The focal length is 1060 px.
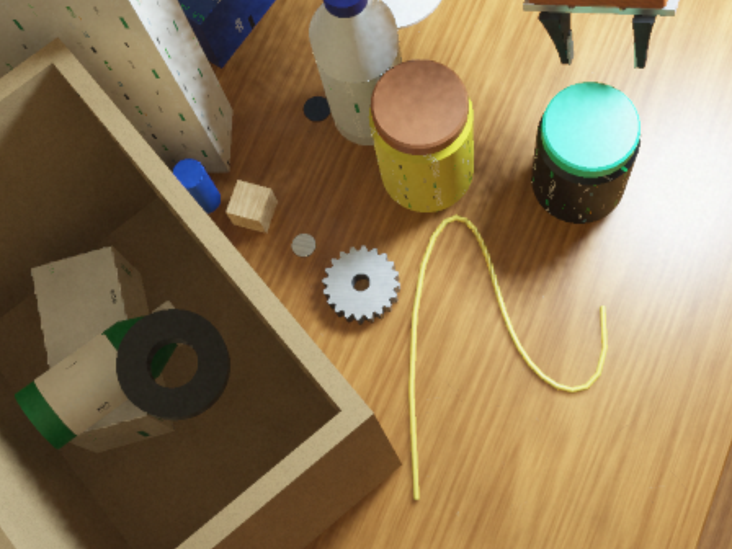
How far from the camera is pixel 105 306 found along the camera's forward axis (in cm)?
75.8

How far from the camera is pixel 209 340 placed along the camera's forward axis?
0.684 meters

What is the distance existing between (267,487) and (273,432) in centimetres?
22.9

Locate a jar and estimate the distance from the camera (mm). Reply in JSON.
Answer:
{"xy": [585, 152], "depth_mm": 721}

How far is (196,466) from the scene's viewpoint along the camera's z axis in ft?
2.582

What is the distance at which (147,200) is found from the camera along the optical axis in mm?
848

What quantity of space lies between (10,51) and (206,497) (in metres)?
0.334

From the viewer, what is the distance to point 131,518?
781 millimetres

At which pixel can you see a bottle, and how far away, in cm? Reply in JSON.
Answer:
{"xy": [84, 386], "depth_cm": 69.3}

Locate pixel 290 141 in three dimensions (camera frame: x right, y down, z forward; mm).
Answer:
(-61, -107, 861)

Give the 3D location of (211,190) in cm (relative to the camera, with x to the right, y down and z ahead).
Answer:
(-11.8, -6.4, 82.4)

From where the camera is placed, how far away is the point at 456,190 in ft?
2.633

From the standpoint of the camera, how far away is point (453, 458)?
772mm

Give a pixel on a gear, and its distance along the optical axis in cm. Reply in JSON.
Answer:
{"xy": [355, 272], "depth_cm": 80.6}

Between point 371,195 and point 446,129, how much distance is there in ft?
0.450

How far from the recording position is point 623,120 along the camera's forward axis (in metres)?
0.725

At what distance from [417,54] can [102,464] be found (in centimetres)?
40.6
